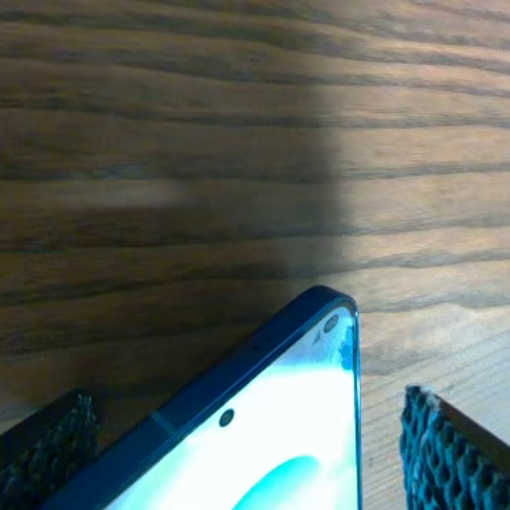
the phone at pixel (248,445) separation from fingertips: 1cm
